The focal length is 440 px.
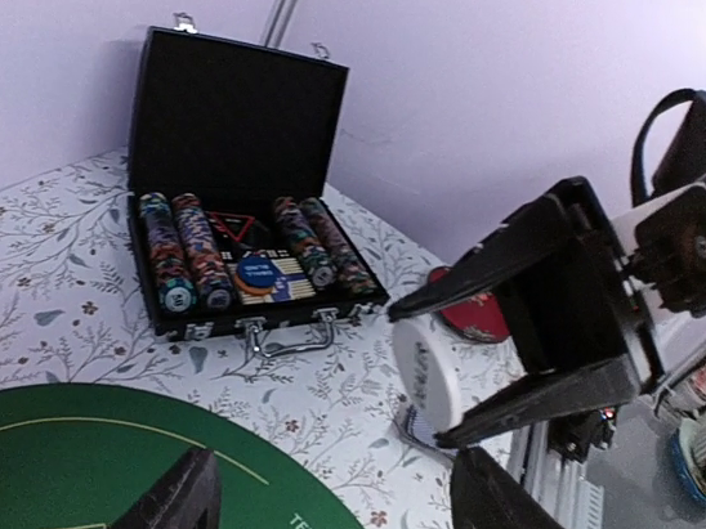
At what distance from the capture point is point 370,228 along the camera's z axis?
28.69 inches

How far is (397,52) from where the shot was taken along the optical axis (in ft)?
2.249

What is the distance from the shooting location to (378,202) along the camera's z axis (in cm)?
83.1

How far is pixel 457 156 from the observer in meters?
0.723

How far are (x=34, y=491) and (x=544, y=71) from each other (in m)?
0.804

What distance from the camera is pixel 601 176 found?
0.628 m

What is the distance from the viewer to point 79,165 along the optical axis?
530 millimetres

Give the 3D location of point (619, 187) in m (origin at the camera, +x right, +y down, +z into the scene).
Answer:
(0.435, -0.121, 0.620)

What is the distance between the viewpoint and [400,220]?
2.714 feet

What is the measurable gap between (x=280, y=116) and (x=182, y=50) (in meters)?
0.168

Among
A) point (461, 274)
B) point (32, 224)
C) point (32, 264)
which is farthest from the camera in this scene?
point (32, 224)

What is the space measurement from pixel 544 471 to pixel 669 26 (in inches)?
25.93

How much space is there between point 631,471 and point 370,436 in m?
0.458

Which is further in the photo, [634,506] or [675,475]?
[675,475]

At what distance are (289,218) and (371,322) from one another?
176 millimetres

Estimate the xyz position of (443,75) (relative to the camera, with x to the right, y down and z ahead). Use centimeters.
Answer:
(15.3, -31.2, 67.1)

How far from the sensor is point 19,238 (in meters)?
0.400

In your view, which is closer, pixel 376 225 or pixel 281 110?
pixel 281 110

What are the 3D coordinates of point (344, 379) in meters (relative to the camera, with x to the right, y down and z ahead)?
(-0.009, 0.126, 0.473)

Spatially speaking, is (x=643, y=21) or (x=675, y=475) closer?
(x=643, y=21)

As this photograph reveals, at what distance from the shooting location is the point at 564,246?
6.52 inches

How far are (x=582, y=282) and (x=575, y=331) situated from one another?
2.6cm

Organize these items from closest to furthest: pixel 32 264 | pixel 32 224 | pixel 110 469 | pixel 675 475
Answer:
pixel 110 469
pixel 32 264
pixel 32 224
pixel 675 475
